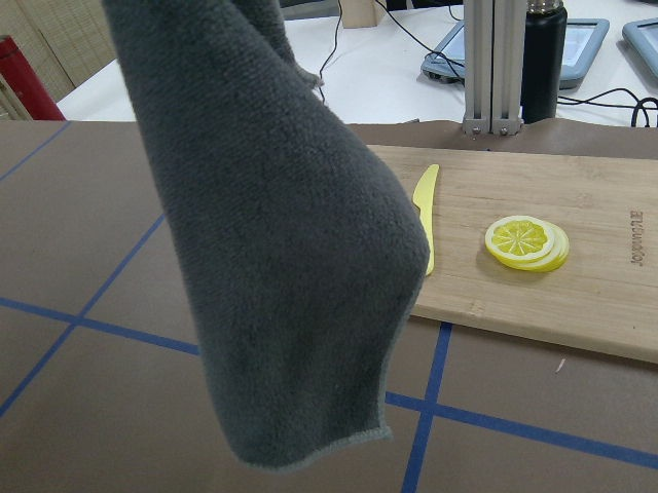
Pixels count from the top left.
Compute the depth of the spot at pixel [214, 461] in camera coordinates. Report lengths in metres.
0.385 metres.

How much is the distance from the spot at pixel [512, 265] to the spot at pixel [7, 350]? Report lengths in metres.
0.539 metres.

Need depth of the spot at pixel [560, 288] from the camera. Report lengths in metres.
0.409 metres.

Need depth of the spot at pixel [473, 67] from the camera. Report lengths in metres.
0.549 metres.

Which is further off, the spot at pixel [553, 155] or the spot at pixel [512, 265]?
The spot at pixel [553, 155].

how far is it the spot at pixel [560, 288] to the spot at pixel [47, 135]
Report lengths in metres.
0.935 metres.

